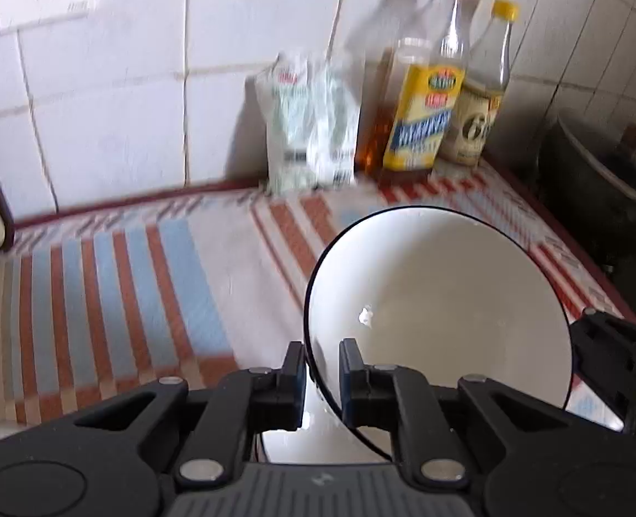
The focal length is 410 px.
**Question:** Camera-to-surface at (158, 195) range, in mm?
**Answer:** The camera is 410mm from the surface at (158, 195).

**Question:** So is the striped mat at (122, 290) further from the camera than 700mm, would you say?
**Answer:** no

**Question:** distance from the surface at (158, 195) to the striped mat at (122, 290), in mm?
**Answer:** Looks like 125mm.

**Question:** Compare the surface at (363, 123) with the surface at (386, 25): which one is closer to the camera?
**Answer:** The surface at (386, 25) is nearer.

